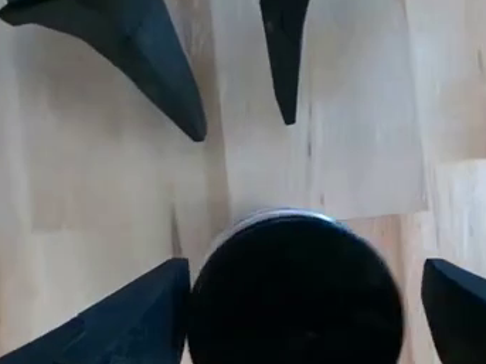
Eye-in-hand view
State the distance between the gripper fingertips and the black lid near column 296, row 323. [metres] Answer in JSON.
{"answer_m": 0.011}
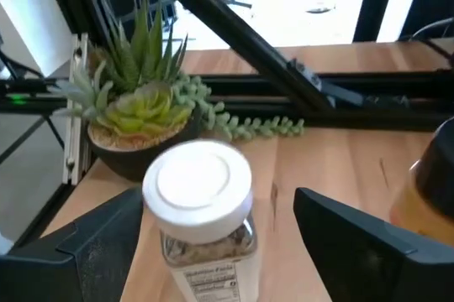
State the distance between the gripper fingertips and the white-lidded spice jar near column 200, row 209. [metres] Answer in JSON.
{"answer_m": 0.012}
